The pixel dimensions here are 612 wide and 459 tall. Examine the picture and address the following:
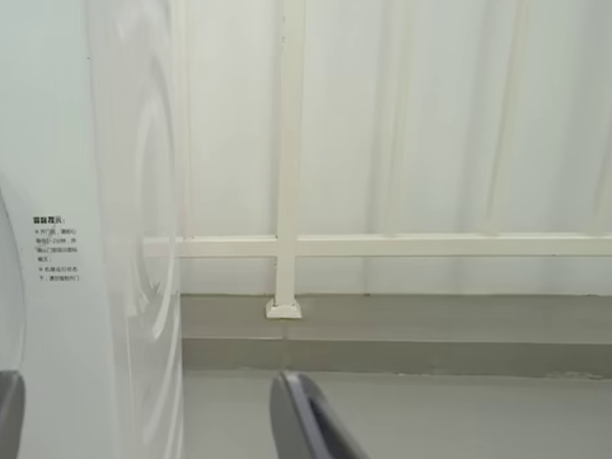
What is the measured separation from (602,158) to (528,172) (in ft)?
0.41

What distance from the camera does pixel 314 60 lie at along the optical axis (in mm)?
1204

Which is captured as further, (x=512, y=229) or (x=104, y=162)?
(x=512, y=229)

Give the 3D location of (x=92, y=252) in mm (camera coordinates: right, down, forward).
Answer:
(-134, 13, 381)

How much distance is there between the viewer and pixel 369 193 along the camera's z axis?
1.28m

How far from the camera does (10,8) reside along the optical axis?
0.34 metres

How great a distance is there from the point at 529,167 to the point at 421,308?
0.32m

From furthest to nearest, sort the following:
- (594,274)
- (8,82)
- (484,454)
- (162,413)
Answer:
(594,274), (484,454), (162,413), (8,82)

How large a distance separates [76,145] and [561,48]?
1.09m

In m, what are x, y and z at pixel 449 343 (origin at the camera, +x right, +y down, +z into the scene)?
(0.242, 0.204, 1.199)

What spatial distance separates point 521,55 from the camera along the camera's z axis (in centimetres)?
122.9

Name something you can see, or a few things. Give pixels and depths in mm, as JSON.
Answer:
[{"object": "white railing", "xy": [535, 244], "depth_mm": 1281}, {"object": "white washing machine", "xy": [64, 87], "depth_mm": 354}]

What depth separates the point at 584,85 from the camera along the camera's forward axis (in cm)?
128.3

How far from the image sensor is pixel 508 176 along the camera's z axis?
1.29m

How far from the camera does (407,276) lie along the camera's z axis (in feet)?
4.52

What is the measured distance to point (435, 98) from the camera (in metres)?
1.25

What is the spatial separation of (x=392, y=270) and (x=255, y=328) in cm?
33.7

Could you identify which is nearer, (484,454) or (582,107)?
(484,454)
